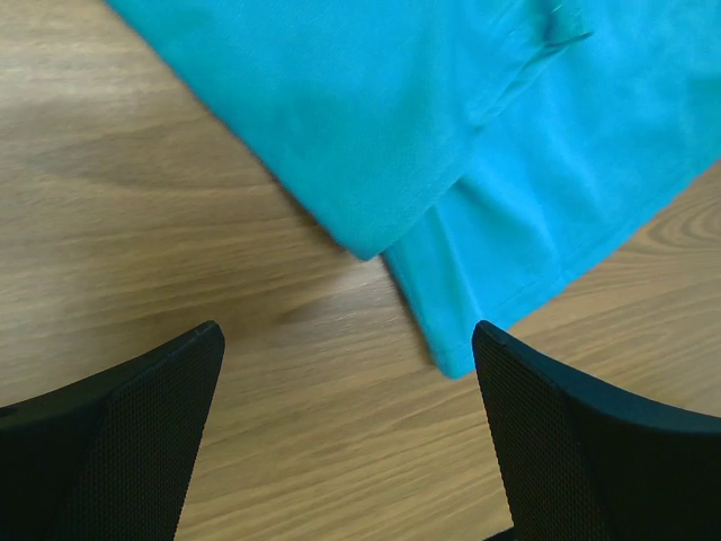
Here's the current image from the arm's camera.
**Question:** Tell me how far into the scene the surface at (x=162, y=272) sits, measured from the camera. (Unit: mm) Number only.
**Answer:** 156

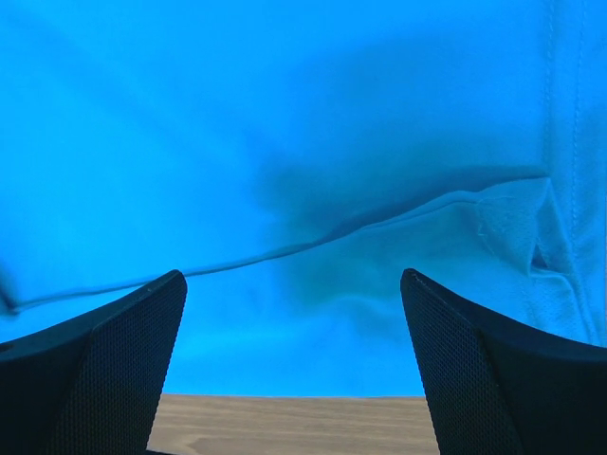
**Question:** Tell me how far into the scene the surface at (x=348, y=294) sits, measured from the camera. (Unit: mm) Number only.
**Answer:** 188

